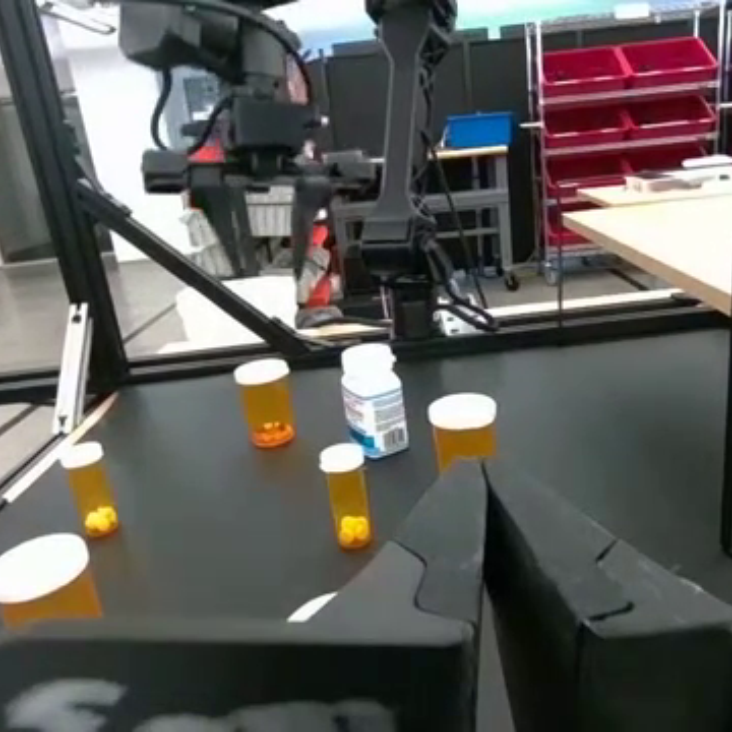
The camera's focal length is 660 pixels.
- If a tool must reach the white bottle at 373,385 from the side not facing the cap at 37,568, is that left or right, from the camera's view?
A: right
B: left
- A: right
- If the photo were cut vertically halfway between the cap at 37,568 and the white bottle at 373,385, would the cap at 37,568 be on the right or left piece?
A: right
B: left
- B: left
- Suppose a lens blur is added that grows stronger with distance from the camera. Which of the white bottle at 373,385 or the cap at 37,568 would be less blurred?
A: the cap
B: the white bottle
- A: the cap
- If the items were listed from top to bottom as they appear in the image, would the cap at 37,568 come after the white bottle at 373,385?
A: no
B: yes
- B: yes
